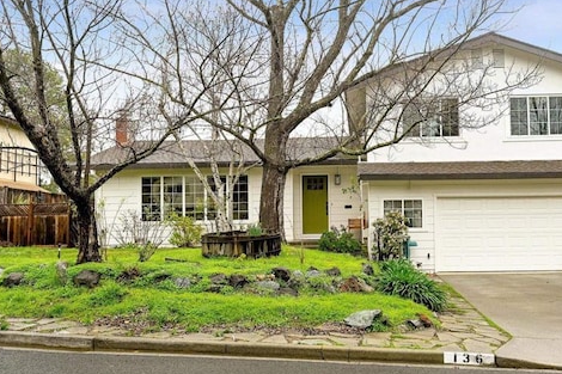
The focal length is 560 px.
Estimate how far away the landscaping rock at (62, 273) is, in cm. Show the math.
Opposite edges: (61, 260), (62, 285)
Actual span ~ 39.6 cm
Apparent span = sqrt((62 - 61)**2 + (285 - 260)**2) = 25 px
Distance from the camera = focal length * actual span / apparent span = 560 * 39.6 / 25 = 887.0 cm
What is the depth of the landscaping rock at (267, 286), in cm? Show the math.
Opposite edges: (256, 285), (280, 287)
Actual span ~ 38.0 cm
Apparent span = sqrt((280 - 256)**2 + (287 - 285)**2) = 24 px
Distance from the camera = focal length * actual span / apparent span = 560 * 38.0 / 24 = 886.7 cm
